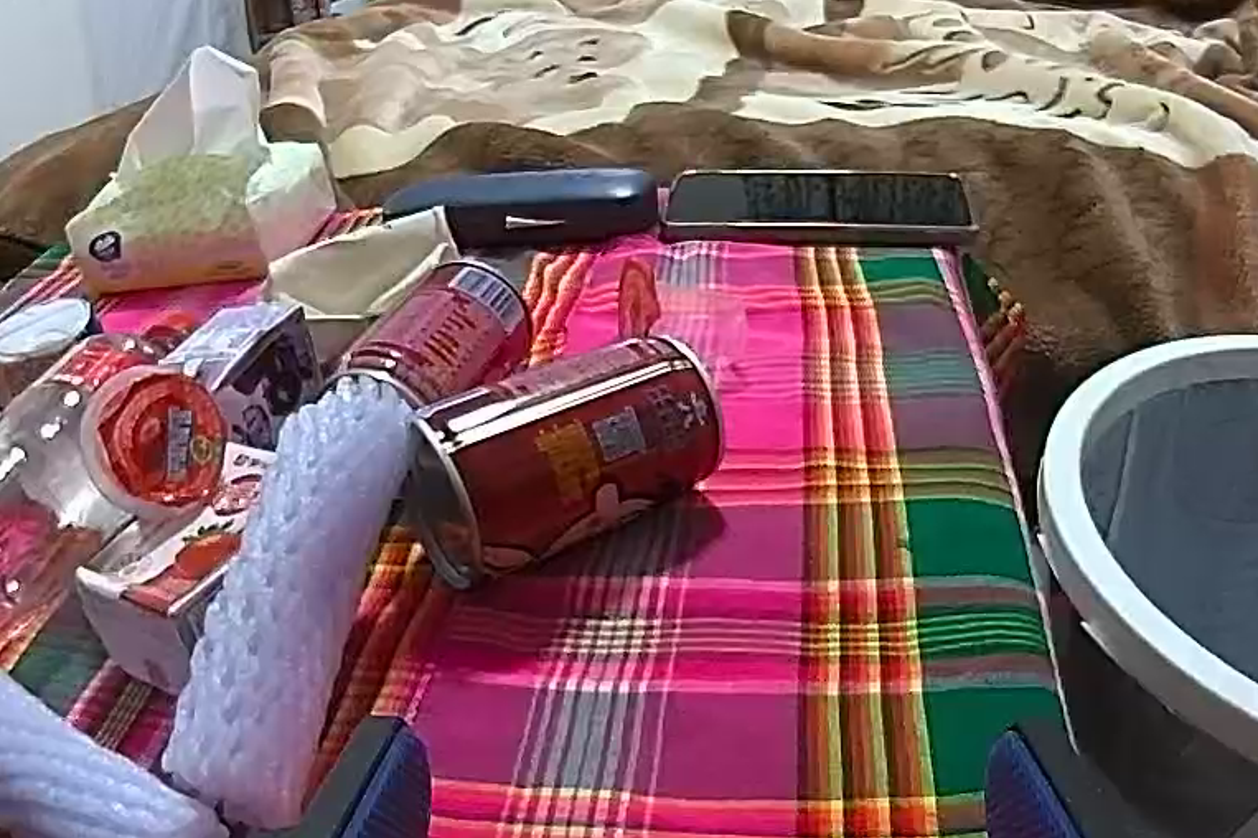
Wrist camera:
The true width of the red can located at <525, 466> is 4.7 cm.
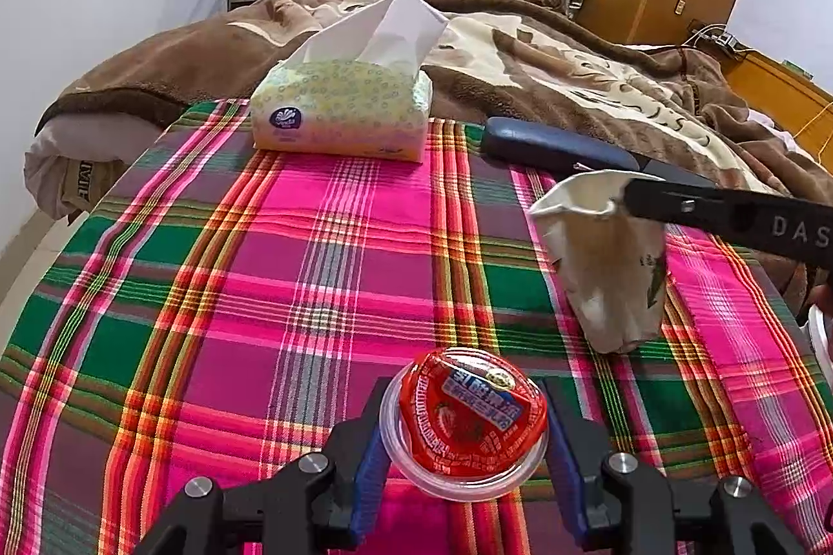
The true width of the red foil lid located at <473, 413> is 3.7 cm.
